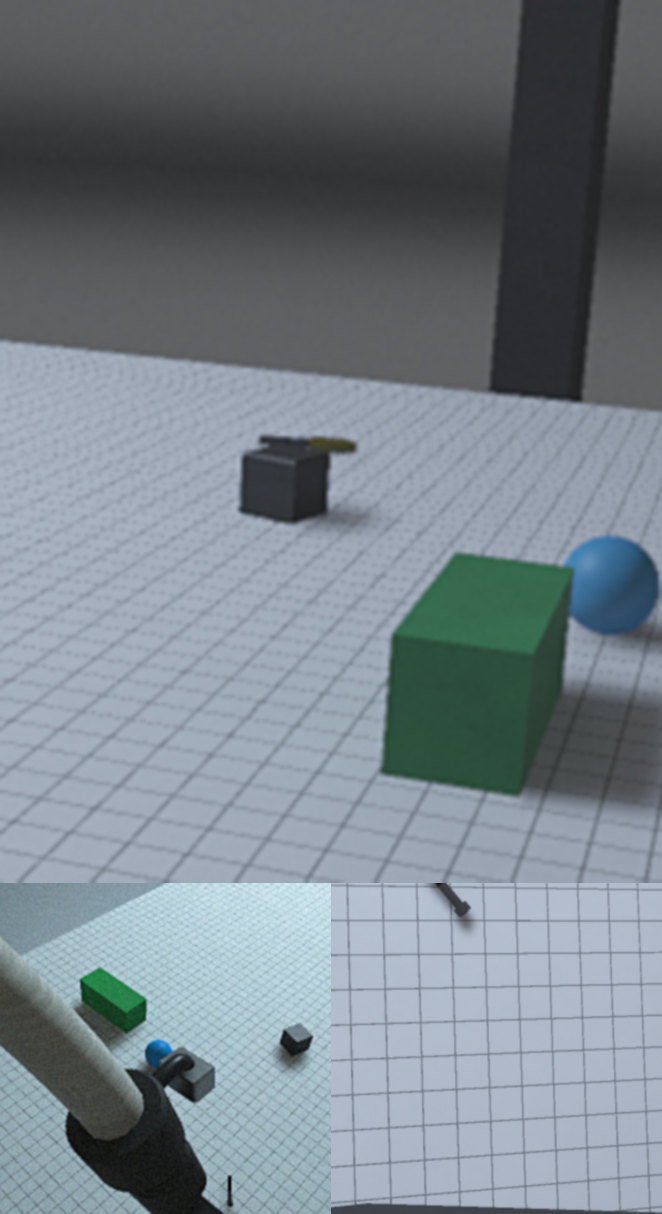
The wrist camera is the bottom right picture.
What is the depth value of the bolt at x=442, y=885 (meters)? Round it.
I'd say 0.22 m.
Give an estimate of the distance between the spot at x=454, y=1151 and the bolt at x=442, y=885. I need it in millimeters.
approx 130 mm
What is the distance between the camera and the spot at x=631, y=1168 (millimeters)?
Looks like 260 mm.
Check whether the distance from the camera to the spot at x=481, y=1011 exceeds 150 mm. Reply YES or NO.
YES
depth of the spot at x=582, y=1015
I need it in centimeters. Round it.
Maybe 25 cm.
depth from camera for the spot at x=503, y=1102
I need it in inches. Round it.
That's 10 in.
